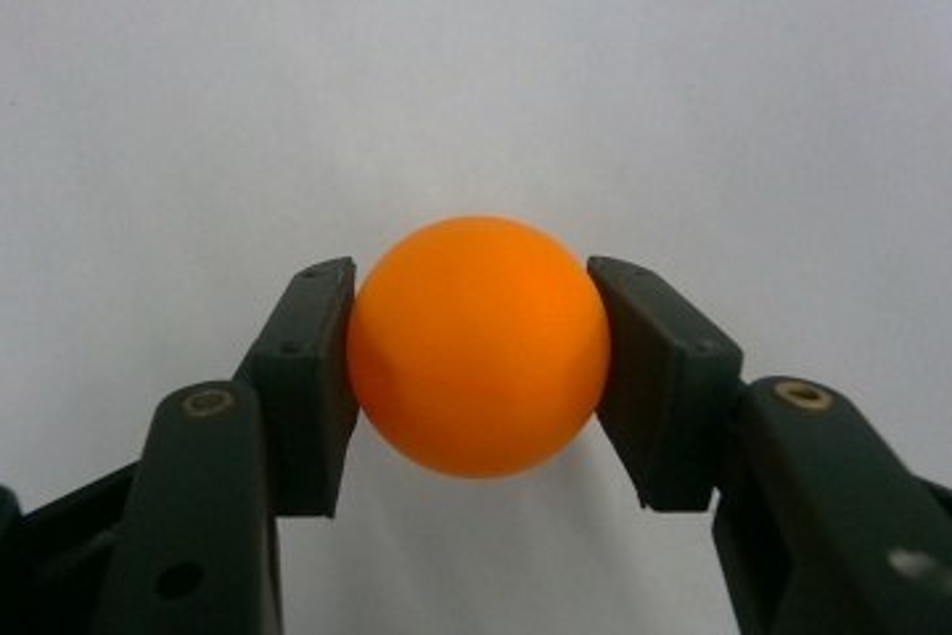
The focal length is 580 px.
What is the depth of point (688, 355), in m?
0.075
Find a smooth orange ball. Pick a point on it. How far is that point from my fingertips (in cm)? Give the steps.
Where the fingertips would meet: at (475, 361), depth ~ 11.2 cm
Smooth orange ball: at (479, 337), depth ~ 8.7 cm
Ahead = object depth - fingertip depth = 8.7 - 11.2 = -2.5 cm
Right of the fingertips ~ -0.1 cm
Down from the fingertips ~ -0.5 cm
Straight-line distance = sqrt(ahead**2 + right**2 + down**2) = sqrt((-2.5)**2 + (-0.1)**2 + (-0.5)**2) = 2.6 cm
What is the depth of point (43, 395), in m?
0.148
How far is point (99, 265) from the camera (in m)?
0.149
